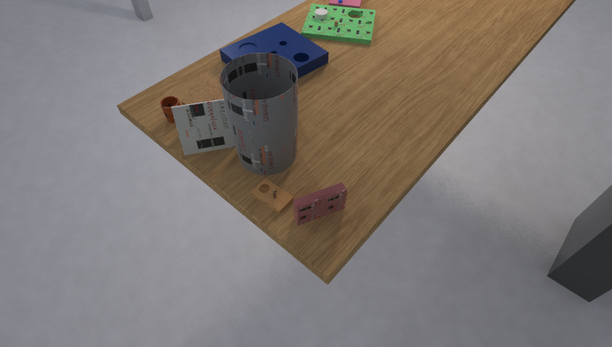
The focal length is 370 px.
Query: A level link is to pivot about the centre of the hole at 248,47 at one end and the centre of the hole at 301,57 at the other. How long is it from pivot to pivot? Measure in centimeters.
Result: 15 centimetres
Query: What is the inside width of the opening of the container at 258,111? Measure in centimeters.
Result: 13 centimetres
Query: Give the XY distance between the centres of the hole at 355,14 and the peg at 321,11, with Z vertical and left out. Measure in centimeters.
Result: 11 centimetres
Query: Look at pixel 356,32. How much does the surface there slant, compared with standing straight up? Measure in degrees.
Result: 90°
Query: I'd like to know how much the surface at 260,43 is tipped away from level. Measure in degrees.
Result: 1°
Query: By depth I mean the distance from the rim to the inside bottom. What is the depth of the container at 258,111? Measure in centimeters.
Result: 20 centimetres
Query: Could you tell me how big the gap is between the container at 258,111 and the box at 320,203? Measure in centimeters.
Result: 11 centimetres
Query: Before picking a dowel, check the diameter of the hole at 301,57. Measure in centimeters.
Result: 4 centimetres
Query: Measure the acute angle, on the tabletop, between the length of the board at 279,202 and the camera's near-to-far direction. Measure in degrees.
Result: 52°
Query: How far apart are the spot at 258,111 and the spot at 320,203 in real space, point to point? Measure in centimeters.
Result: 19 centimetres
